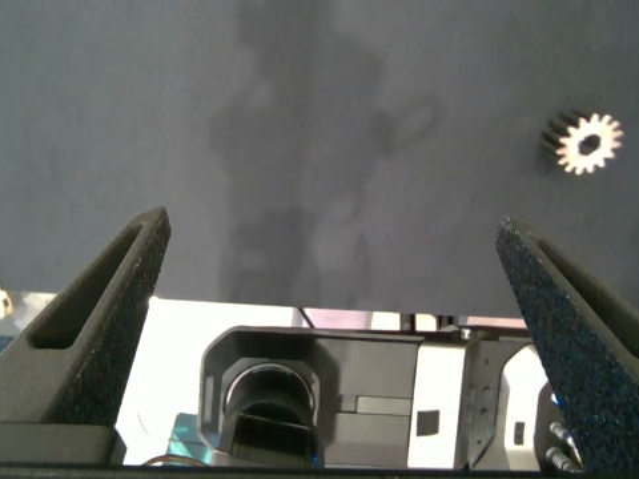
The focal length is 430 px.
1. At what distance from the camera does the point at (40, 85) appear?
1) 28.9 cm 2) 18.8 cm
1) 28.9 cm
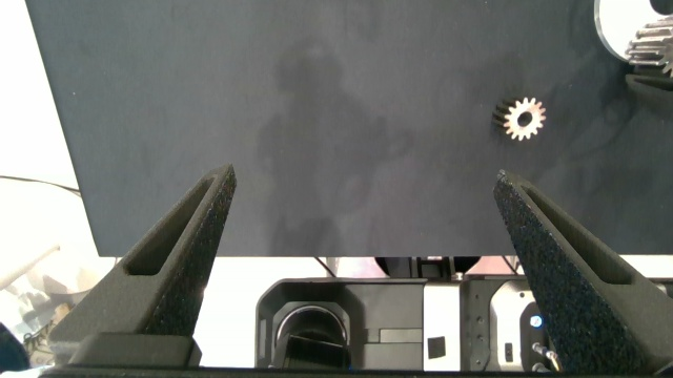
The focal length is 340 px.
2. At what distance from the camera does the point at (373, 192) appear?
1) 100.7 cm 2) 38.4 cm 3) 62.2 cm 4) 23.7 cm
2) 38.4 cm
